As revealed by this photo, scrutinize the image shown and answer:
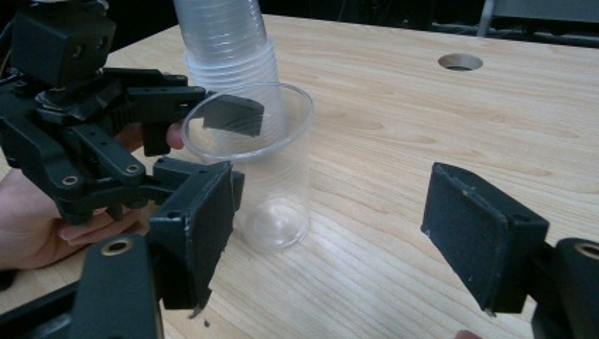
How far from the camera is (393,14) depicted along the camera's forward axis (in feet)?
6.12

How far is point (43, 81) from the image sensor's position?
0.489 feet

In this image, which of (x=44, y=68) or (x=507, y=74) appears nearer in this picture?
(x=44, y=68)

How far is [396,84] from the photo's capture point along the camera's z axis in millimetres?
353

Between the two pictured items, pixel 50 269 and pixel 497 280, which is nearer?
pixel 497 280

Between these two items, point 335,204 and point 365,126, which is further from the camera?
point 365,126

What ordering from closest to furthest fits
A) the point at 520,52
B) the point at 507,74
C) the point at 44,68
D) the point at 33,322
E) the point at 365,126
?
the point at 33,322
the point at 44,68
the point at 365,126
the point at 507,74
the point at 520,52

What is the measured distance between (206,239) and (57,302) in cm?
3.3

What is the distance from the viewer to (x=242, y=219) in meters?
0.18

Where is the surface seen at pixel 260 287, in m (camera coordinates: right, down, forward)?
(-0.024, 0.073, 0.189)

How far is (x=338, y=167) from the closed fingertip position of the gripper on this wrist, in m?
0.15

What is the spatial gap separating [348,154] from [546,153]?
0.16 m

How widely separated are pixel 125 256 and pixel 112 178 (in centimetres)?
8.6

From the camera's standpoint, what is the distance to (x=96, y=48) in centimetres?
17.4

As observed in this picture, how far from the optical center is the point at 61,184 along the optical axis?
12.8 cm

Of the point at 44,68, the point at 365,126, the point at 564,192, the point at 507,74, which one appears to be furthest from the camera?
the point at 507,74

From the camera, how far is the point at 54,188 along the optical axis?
0.13 meters

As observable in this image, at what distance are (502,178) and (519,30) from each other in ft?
6.50

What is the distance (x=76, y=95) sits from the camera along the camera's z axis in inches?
6.58

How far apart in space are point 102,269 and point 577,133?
1.116 ft

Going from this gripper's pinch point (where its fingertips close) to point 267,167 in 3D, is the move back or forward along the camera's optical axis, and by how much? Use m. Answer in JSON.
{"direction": "forward", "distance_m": 0.046}

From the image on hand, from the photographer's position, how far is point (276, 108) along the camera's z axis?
198 mm

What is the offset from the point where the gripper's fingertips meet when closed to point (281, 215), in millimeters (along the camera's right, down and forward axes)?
(-19, 21, 73)

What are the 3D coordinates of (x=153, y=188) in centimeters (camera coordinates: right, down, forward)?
(-6.4, 0.9, 13.5)

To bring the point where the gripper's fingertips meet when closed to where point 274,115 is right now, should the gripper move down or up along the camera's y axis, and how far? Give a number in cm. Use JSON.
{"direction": "up", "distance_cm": 4.2}

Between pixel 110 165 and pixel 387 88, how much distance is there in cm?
29.6

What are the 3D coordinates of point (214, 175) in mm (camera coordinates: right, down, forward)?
(-26, 2, 93)
